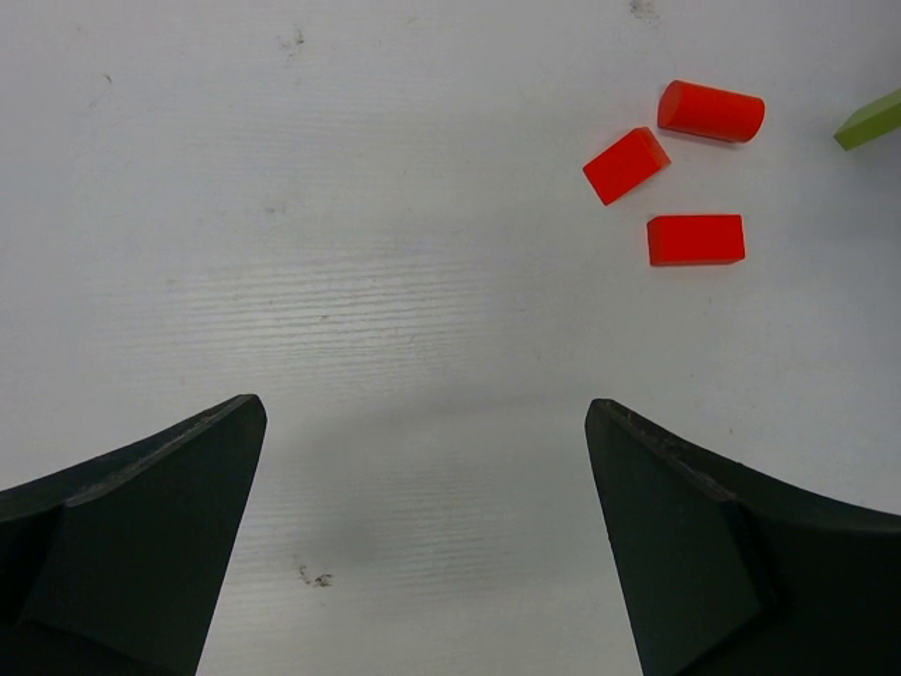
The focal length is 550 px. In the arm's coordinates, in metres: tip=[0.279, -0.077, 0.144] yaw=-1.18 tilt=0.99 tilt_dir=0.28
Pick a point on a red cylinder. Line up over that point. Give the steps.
Red cylinder: pixel (693, 109)
Going straight down, the gripper lands at: (391, 404)
Error right in the picture ≈ 0.154 m
Error up in the picture ≈ 0.157 m
Picture right, in the arm's axes = (cos(yaw), sin(yaw)) = (cos(-1.18), sin(-1.18)) = (0.381, -0.925)
Picture up, in the arm's axes = (-sin(yaw), cos(yaw)) = (0.925, 0.381)
Move = error right × picture right + error up × picture up = 0.154 × (0.381, -0.925) + 0.157 × (0.925, 0.381) = (0.204, -0.083) m
New position = tip + move = (0.279, -0.077) + (0.204, -0.083) = (0.483, -0.160) m
Length of the move = √(0.204² + (-0.083)²) = 0.220 m
Lined up before moving (within 0.02 m)? 0.220 ≥ 0.02, so no
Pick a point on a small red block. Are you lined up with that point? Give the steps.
Small red block: pixel (637, 155)
Going straight down, the gripper lands at: (391, 404)
Error right in the picture ≈ 0.125 m
Error up in the picture ≈ 0.131 m
Picture right, in the arm's axes = (cos(yaw), sin(yaw)) = (cos(-1.18), sin(-1.18)) = (0.381, -0.925)
Picture up, in the arm's axes = (-sin(yaw), cos(yaw)) = (0.925, 0.381)
Move = error right × picture right + error up × picture up = 0.125 × (0.381, -0.925) + 0.131 × (0.925, 0.381) = (0.169, -0.066) m
New position = tip + move = (0.279, -0.077) + (0.169, -0.066) = (0.448, -0.143) m
Length of the move = √(0.169² + (-0.066)²) = 0.181 m
Lined up (within 0.02 m)? 0.181 ≥ 0.02, so no
